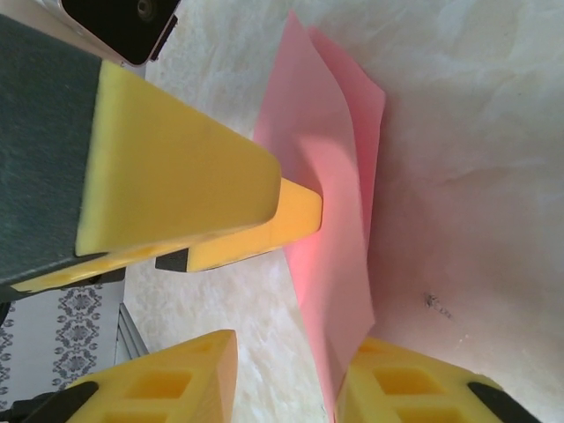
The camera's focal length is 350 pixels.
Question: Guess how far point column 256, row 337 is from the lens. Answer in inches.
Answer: 9.1

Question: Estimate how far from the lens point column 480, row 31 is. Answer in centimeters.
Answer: 12.0

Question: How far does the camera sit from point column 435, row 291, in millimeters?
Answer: 127

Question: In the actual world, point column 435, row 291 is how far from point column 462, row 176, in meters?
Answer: 0.043

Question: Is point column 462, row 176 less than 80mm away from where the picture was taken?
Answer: No

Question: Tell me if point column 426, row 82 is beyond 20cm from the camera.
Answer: No

